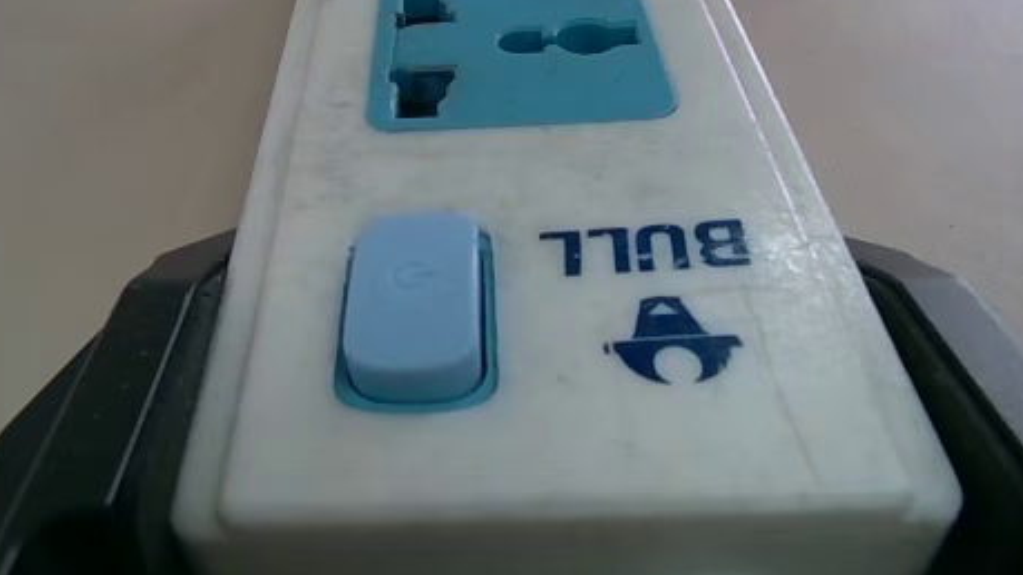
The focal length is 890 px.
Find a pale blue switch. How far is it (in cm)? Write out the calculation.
Position in the image: (411, 339)
Edge pixels: (346, 307), (480, 307)
Apparent size = 480 - 346 = 134 px
True size ≈ 1.0 cm
Depth = focal length × true size / apparent size = 890 × 1.0 / 134 = 6.6 cm
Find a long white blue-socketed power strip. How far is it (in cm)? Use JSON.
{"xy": [562, 417], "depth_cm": 6.4}
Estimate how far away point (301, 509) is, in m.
0.06
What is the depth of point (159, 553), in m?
0.06
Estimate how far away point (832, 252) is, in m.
0.07
